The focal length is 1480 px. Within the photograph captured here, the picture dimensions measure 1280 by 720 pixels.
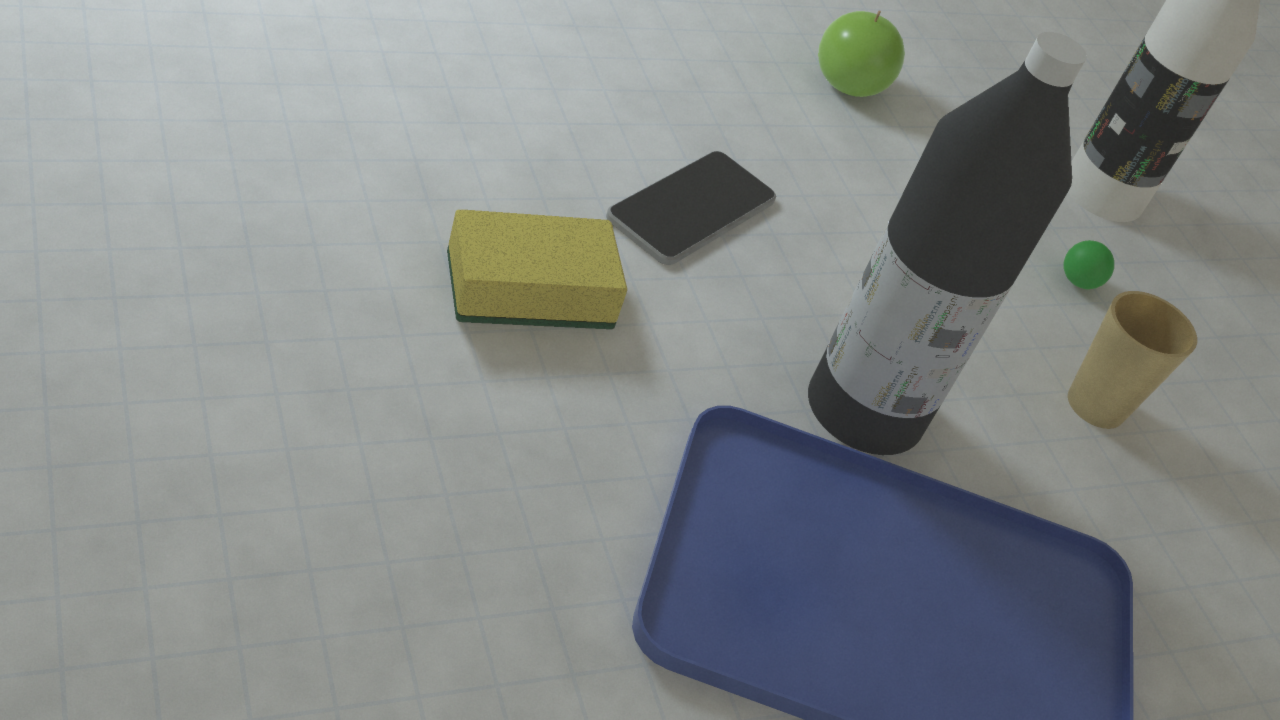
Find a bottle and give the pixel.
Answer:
[950, 254]

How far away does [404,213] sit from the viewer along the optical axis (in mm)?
1066

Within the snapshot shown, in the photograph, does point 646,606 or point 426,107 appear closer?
point 646,606

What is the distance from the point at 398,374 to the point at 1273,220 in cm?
85.0

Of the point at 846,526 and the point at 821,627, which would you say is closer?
the point at 821,627

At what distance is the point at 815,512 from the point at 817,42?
567 millimetres

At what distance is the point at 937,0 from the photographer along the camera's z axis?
1480 mm

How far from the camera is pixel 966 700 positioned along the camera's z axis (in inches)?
35.07

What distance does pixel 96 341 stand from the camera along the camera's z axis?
0.92 m

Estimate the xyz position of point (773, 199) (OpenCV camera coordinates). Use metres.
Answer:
(0.106, -0.128, 1.176)

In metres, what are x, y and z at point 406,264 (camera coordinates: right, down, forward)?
(-0.163, -0.067, 1.031)

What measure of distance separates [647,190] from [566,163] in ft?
0.22

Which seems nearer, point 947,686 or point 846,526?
point 947,686

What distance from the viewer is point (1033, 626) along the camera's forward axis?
94.4cm

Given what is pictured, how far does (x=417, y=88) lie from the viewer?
1.17 m

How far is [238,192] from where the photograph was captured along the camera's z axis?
3.406 ft

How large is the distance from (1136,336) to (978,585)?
0.854 ft

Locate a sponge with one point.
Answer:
(535,270)

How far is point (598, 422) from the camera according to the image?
3.197ft
